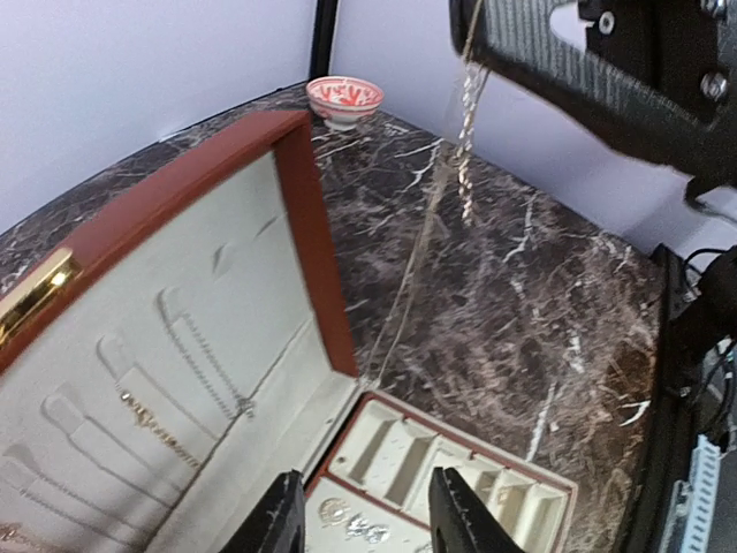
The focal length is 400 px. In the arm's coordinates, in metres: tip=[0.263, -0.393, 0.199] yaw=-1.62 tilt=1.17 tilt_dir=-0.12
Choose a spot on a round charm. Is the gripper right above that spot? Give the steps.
Round charm: at (334, 509)
Spot straight below the gripper: (330, 533)
Gap right in the picture ≈ 0.002 m
Gap up in the picture ≈ 0.014 m
Picture right, in the arm's axes = (cos(yaw), sin(yaw)) = (cos(-1.62), sin(-1.62)) = (-0.049, -0.999)
Picture up, in the arm's axes = (-sin(yaw), cos(yaw)) = (0.999, -0.049)
Move = gap right · picture right + gap up · picture up = 0.002 · (-0.049, -0.999) + 0.014 · (0.999, -0.049) = (0.014, -0.003) m
Target = tip + move = (0.263, -0.393) + (0.014, -0.003) = (0.277, -0.396) m
Length of the move = √(0.014² + (-0.003)²) = 0.014 m
Lined up (within 0.02 m)? 0.014 < 0.02, so yes
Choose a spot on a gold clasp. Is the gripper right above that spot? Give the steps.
Gold clasp: at (58, 271)
Spot straight below the gripper: (330, 533)
Gap right in the picture ≈ -0.077 m
Gap up in the picture ≈ 0.027 m
Picture right, in the arm's axes = (cos(yaw), sin(yaw)) = (cos(-1.62), sin(-1.62)) = (-0.049, -0.999)
Picture up, in the arm's axes = (-sin(yaw), cos(yaw)) = (0.999, -0.049)
Move = gap right · picture right + gap up · picture up = -0.077 · (-0.049, -0.999) + 0.027 · (0.999, -0.049) = (0.031, 0.076) m
Target = tip + move = (0.263, -0.393) + (0.031, 0.076) = (0.294, -0.317) m
Length of the move = √(0.031² + 0.076²) = 0.082 m
Lined up (within 0.02 m)? 0.082 ≥ 0.02, so no
